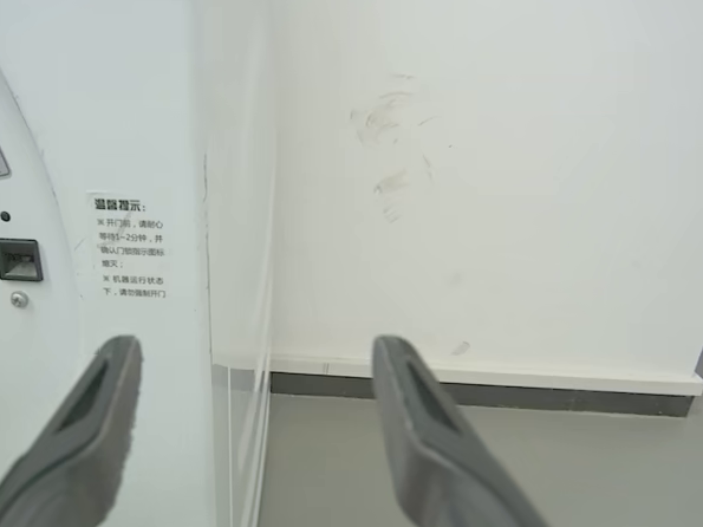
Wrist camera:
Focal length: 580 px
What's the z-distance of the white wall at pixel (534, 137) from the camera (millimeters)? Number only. 855
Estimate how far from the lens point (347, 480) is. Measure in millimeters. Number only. 811
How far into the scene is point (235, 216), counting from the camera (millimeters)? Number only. 344
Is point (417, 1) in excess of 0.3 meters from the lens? Yep.
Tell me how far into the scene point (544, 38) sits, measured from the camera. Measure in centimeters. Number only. 81.3
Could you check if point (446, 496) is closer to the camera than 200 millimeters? Yep.
